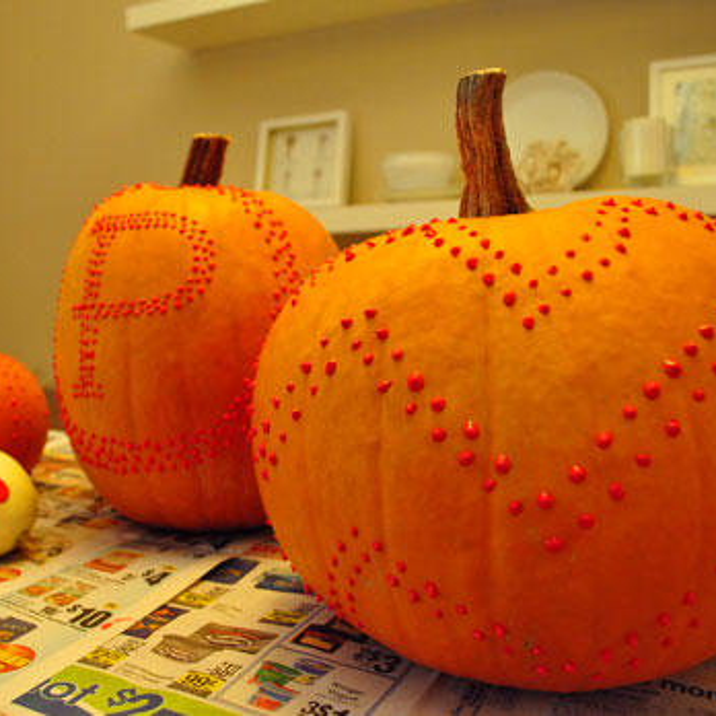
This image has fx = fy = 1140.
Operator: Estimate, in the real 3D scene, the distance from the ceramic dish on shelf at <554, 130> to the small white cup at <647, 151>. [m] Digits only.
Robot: 0.24
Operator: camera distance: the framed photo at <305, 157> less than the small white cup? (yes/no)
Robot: no
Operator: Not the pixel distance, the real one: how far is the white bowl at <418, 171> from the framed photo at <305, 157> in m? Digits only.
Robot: 0.34
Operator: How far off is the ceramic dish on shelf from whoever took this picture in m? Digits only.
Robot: 2.13
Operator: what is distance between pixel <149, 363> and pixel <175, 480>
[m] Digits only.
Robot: 0.15
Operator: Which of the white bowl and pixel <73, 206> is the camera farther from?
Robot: pixel <73, 206>
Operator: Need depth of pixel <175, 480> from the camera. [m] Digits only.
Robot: 1.46
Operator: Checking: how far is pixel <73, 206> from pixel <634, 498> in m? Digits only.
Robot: 2.07
